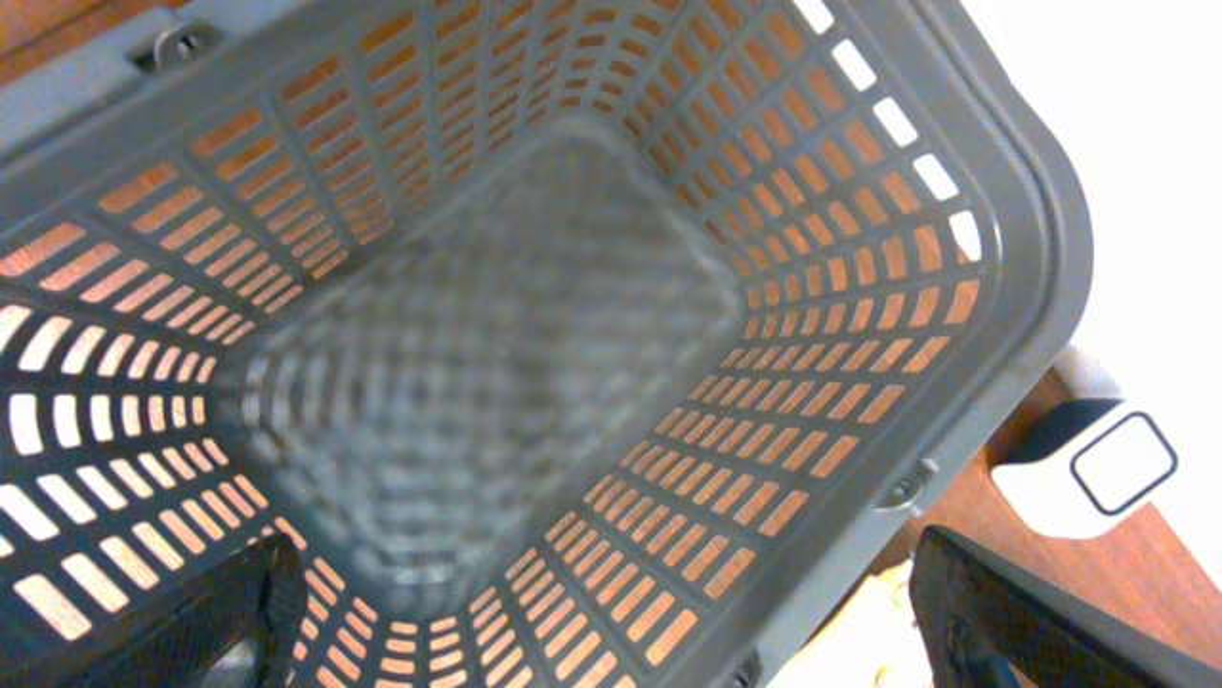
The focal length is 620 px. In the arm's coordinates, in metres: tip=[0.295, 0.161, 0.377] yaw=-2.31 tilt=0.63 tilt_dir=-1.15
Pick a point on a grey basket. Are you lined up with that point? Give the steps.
Grey basket: at (545, 297)
Spot straight below the gripper: (467, 448)
Gap right in the image ~ 0.053 m
Gap up in the image ~ 0.112 m
Image right, in the arm's axes = (cos(yaw), sin(yaw)) = (cos(-2.31), sin(-2.31)) = (-0.674, -0.739)
Image up, in the arm's axes = (-sin(yaw), cos(yaw)) = (0.739, -0.674)
Move = gap right * image right + gap up * image up = 0.053 * (-0.674, -0.739) + 0.112 * (0.739, -0.674) = (0.047, -0.115) m
Target = tip + move = (0.295, 0.161) + (0.047, -0.115) = (0.342, 0.046) m
Length of the move = sqrt(0.047**2 + (-0.115)**2) = 0.124 m
Lined up (within 0.02 m)? 0.124 >= 0.02, so no
